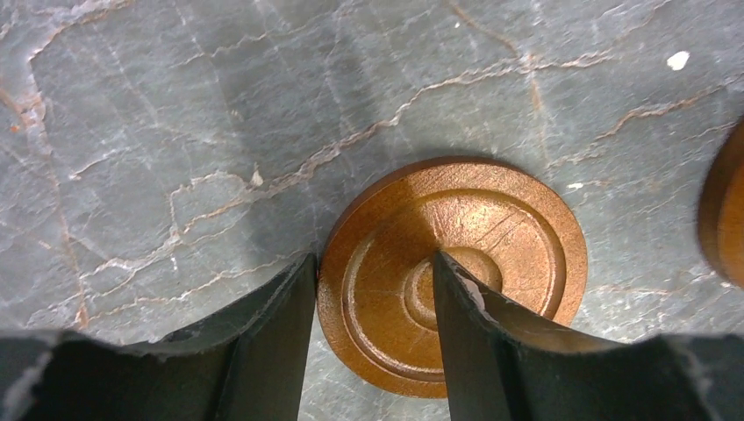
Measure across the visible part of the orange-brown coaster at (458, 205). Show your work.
Real size ≈ 10.7 cm
Edges: (327, 338), (561, 200)
Size in pixels = √((561 − 327)² + (338 − 200)²) = 272 px
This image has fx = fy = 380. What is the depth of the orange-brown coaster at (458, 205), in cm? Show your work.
Depth = focal length × real size ÷ size in pixels = 380 × 10.7 ÷ 272 = 14.9 cm
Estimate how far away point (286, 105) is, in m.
0.13
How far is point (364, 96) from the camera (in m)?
0.13
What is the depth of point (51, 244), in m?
0.14
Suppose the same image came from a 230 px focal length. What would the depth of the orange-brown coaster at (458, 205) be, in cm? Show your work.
Depth = focal length × real size ÷ size in pixels = 230 × 10.7 ÷ 272 = 9.0 cm
